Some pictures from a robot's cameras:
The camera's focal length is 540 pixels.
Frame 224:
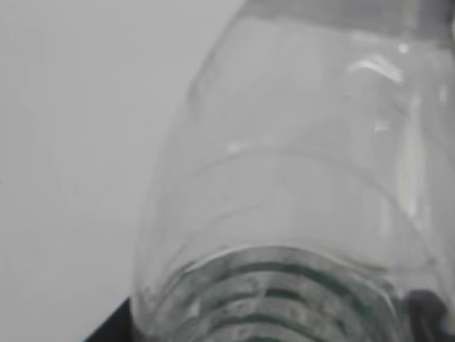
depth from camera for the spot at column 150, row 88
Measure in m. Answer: 0.431 meters
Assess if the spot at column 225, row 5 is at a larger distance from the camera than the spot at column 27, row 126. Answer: Yes
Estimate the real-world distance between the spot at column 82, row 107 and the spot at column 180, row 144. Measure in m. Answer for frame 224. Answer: 0.093 meters
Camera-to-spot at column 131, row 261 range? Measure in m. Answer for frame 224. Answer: 0.280 meters
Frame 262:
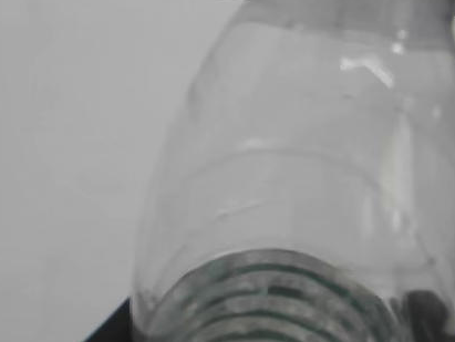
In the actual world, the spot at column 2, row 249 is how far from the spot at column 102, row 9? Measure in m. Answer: 0.411 meters
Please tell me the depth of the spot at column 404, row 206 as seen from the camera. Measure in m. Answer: 0.318 meters
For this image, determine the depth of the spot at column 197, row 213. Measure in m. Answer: 0.297 meters
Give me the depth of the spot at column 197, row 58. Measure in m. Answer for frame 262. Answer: 0.503 meters
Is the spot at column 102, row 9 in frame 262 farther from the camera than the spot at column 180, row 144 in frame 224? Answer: Yes
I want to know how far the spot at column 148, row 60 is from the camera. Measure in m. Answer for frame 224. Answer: 0.472 meters
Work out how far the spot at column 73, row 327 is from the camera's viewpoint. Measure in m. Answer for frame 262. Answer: 0.229 meters
